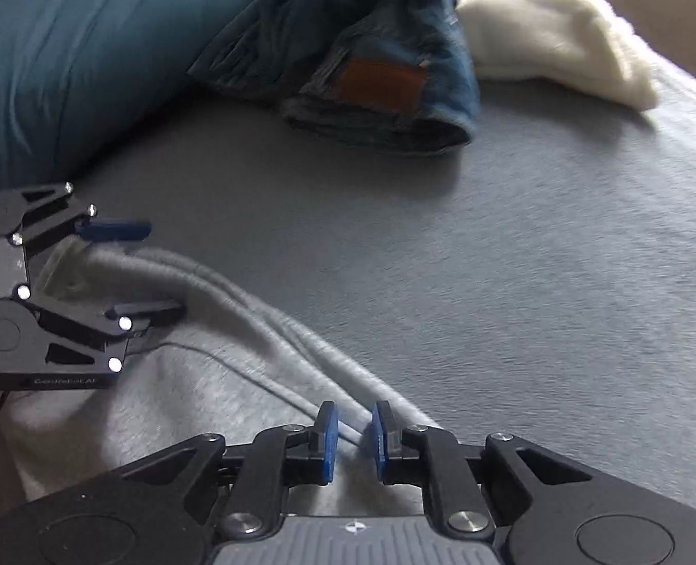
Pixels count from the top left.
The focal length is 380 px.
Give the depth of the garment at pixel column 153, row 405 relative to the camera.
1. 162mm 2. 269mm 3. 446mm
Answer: 1
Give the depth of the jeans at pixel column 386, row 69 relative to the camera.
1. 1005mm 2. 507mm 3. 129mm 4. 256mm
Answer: 4
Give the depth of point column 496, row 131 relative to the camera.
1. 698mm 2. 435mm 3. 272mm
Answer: 3
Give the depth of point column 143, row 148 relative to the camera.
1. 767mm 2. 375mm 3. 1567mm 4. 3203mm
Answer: 2
